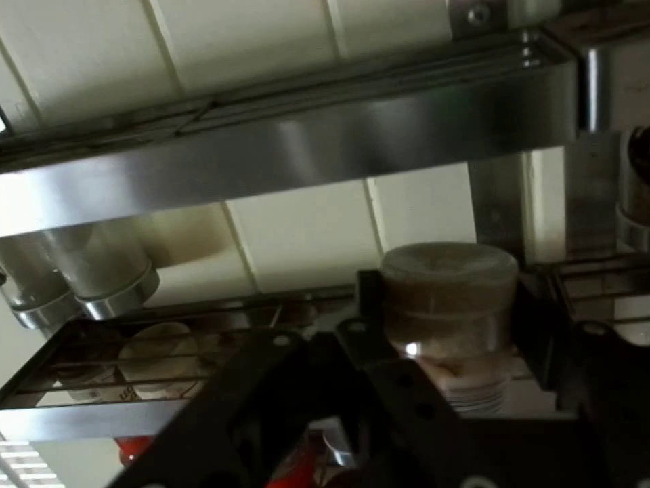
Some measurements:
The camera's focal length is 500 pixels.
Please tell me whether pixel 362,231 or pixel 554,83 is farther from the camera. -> Pixel 362,231 is the more distant one.
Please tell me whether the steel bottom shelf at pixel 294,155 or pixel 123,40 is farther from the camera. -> Pixel 123,40 is the more distant one.
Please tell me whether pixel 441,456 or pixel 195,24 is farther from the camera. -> Pixel 195,24 is the more distant one.
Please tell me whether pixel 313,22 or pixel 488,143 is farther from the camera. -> Pixel 313,22 is the more distant one.
